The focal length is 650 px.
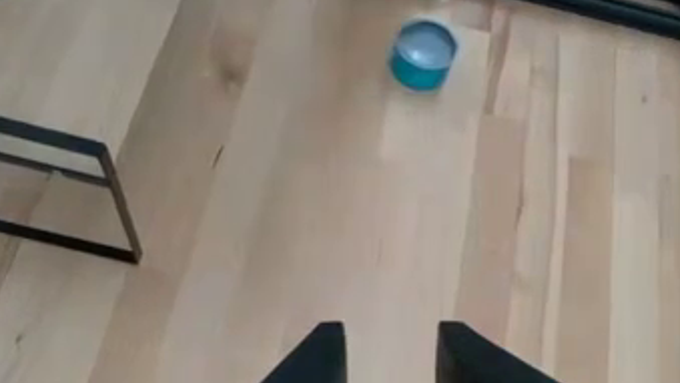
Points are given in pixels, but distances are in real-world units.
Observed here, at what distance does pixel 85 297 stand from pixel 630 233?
507 millimetres

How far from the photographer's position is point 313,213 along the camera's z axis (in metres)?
0.59

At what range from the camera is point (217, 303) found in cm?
54.2

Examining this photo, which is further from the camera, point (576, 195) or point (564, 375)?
point (576, 195)

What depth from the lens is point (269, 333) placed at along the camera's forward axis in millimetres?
536

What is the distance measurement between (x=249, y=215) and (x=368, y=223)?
0.355ft

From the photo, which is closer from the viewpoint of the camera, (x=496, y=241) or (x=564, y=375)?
(x=564, y=375)

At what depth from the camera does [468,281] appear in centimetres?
58.6

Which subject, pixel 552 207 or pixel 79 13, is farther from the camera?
pixel 552 207

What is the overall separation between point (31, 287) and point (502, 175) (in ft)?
1.45

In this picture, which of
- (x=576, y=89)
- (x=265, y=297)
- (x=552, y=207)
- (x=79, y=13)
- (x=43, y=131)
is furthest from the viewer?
(x=576, y=89)

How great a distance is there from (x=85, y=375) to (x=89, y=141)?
211 mm

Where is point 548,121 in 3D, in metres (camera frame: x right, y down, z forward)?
(0.215, -0.071, 0.683)

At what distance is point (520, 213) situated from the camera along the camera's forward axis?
627 mm

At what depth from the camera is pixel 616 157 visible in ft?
2.21

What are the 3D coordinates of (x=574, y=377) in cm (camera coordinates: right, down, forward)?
(20.3, 16.2, 55.7)

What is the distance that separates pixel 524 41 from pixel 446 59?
0.12m

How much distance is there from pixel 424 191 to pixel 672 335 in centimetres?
26.2

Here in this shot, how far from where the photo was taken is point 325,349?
90 mm

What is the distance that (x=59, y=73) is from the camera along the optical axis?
1.484 feet

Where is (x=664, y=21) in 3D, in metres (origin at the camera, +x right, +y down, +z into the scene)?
(0.365, -0.190, 0.753)

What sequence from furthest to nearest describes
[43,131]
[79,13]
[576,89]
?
[576,89] > [79,13] > [43,131]

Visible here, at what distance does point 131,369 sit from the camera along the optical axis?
0.51 meters
